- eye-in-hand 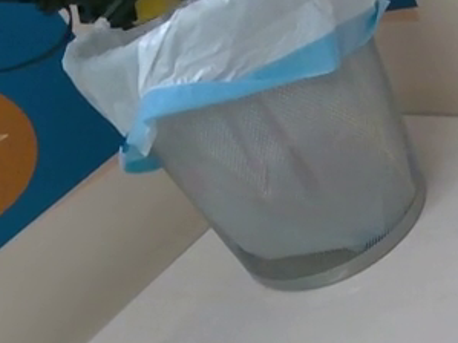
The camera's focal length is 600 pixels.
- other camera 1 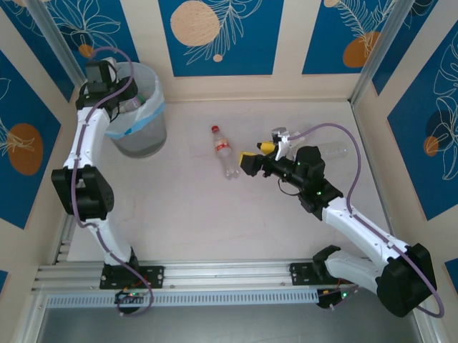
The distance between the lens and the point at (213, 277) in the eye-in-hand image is 26.8 inches.
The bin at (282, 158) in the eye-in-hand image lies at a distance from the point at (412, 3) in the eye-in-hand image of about 11.8 inches.
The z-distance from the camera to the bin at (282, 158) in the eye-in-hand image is 19.2 inches.
